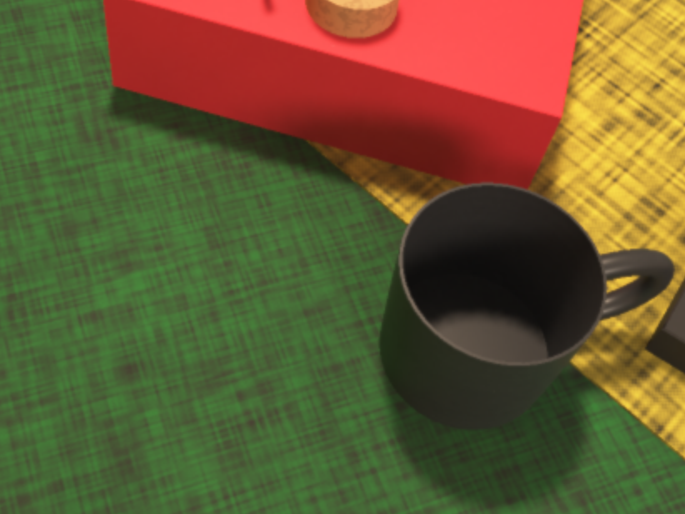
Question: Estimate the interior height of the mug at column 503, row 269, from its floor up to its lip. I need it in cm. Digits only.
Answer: 5.9

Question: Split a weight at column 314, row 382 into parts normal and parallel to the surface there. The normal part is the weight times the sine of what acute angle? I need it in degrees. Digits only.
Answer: 90

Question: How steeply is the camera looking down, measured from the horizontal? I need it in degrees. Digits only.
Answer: 58

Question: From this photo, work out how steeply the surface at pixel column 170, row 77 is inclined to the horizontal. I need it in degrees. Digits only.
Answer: 90

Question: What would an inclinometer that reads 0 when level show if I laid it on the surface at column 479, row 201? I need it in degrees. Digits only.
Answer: 89

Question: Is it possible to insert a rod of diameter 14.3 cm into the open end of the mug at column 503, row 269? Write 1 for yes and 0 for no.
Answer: 0

